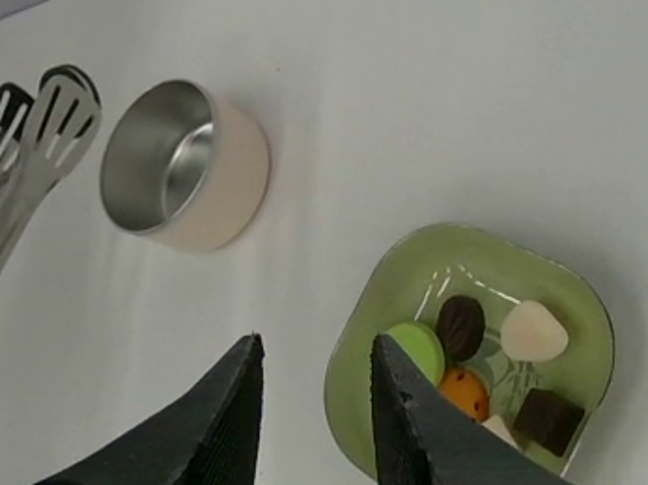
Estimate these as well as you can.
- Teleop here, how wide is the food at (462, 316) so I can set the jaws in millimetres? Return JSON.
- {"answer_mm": 27}
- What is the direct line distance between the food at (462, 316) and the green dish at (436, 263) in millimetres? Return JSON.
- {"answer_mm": 33}
